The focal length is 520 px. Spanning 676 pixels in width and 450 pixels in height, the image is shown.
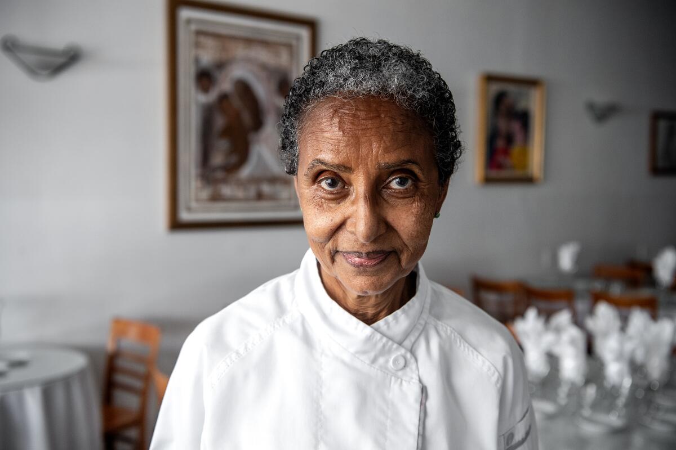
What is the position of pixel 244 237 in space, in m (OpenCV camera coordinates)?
(-0.64, 0.09, 3.56)

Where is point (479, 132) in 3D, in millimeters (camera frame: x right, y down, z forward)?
(1194, -781, 4414)

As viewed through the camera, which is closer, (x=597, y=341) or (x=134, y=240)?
(x=597, y=341)

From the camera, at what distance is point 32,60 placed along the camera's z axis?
2.90m

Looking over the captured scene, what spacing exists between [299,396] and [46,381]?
2096mm

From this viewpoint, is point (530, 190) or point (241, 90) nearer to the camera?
point (241, 90)

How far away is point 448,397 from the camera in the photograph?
2.84 ft

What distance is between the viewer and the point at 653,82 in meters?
5.59

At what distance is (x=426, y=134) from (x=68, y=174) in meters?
2.81

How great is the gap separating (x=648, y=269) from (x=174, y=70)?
4.74 metres

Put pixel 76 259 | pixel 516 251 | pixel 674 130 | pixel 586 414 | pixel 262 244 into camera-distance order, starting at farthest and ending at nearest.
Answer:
pixel 674 130
pixel 516 251
pixel 262 244
pixel 76 259
pixel 586 414

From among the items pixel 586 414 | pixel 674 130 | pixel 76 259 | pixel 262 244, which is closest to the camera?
pixel 586 414

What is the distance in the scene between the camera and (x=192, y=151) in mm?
3338

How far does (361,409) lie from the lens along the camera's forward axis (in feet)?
2.71

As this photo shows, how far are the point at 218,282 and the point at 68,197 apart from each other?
105 cm

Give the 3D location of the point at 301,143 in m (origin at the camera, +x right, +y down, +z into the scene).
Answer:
(-0.06, -0.13, 0.83)

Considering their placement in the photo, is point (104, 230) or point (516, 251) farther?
point (516, 251)

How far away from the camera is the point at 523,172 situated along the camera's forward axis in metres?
4.72

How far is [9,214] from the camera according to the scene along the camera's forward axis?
9.53 ft

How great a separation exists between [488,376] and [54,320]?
9.49 feet

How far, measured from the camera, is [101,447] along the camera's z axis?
257cm

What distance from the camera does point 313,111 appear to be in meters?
0.81

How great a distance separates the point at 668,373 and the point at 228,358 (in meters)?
2.31
